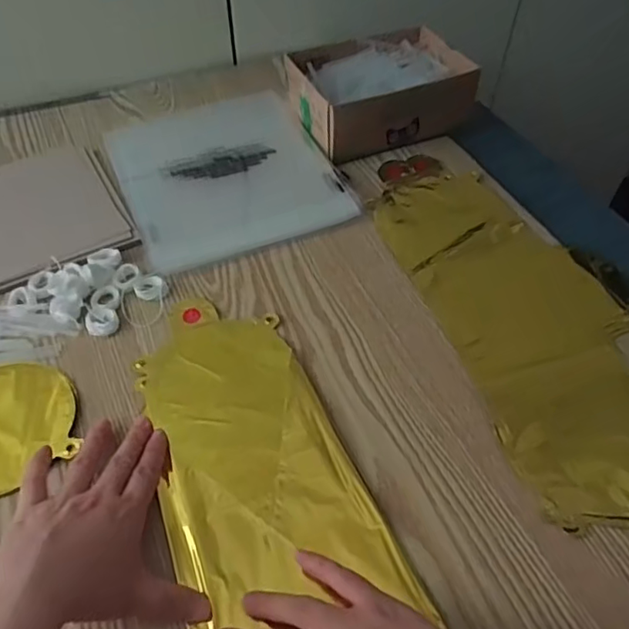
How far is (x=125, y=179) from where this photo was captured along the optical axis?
0.591 m

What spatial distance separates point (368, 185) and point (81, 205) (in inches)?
11.83

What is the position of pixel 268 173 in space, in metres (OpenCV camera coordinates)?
(-0.049, -0.149, 0.601)

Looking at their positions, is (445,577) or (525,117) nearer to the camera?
(445,577)

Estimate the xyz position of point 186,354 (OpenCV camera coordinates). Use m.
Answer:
(-0.104, 0.032, 0.461)

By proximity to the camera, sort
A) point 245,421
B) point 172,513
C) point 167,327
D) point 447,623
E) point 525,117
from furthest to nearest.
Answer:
point 525,117
point 167,327
point 245,421
point 172,513
point 447,623

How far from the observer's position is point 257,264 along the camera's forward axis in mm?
534

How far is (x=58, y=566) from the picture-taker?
0.286 meters

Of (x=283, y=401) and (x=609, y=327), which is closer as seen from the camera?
(x=283, y=401)

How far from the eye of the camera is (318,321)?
48.9cm

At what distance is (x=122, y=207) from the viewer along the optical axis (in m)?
0.575

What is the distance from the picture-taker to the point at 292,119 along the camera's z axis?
25.57 inches

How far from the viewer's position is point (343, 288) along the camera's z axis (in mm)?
514

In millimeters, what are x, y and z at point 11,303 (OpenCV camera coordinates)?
(-263, -10, 490)

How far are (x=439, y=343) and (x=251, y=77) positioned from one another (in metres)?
0.487

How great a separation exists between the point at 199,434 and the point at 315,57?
1.537 feet

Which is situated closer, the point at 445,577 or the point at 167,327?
the point at 445,577

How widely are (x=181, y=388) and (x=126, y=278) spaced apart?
0.423 feet

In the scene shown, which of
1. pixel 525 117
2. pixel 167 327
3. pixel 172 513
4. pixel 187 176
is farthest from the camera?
pixel 525 117

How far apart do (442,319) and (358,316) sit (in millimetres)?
72

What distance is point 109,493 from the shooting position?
0.360m

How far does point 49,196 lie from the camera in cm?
59.1

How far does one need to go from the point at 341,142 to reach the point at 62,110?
35.9cm
